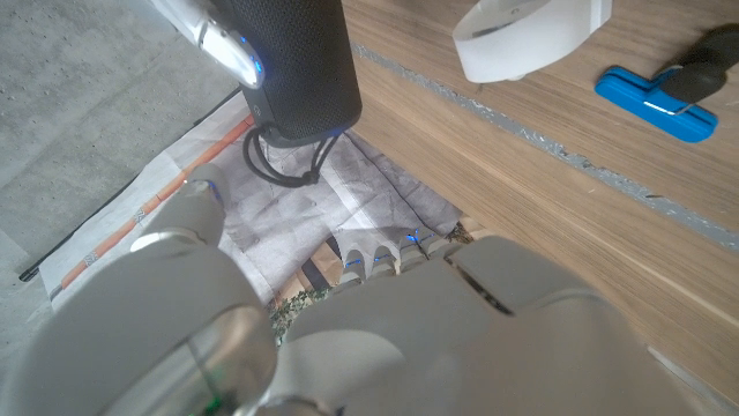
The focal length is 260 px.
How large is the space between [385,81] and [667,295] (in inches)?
18.10

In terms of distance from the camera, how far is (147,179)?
2.492 feet

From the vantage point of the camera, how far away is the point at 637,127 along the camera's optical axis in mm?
218

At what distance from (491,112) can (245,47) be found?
0.287m

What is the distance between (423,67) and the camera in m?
0.346

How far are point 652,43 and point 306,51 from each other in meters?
0.234

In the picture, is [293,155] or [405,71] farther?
[293,155]

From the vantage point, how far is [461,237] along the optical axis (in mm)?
530

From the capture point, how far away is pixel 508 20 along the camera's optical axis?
0.182 m

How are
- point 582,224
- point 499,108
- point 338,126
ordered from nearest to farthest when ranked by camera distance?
point 338,126 → point 499,108 → point 582,224

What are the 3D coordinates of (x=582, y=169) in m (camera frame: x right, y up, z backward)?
(0.238, 0.045, -0.281)

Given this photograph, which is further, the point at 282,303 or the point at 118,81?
the point at 118,81

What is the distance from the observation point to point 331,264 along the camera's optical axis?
0.568 metres

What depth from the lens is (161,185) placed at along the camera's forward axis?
0.744 metres

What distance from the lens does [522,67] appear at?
0.171 m

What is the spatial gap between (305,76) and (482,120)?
0.868 feet

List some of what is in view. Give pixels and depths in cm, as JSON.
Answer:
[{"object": "speaker", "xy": [298, 58], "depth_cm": 15.0}]

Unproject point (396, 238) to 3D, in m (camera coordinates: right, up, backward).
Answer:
(0.071, -0.049, -0.558)
